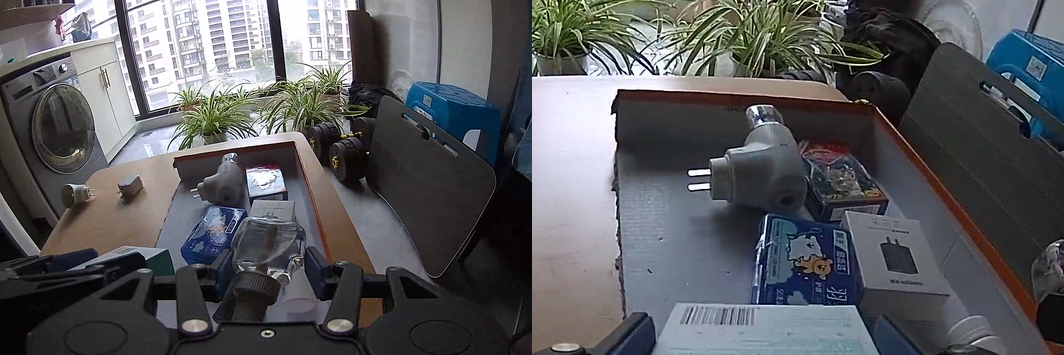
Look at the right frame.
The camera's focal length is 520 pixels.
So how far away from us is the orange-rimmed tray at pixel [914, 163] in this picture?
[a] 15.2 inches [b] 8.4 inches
[a]
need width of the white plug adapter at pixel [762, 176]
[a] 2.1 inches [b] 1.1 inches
[a]
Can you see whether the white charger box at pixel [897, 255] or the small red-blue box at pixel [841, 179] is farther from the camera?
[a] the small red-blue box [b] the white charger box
[a]
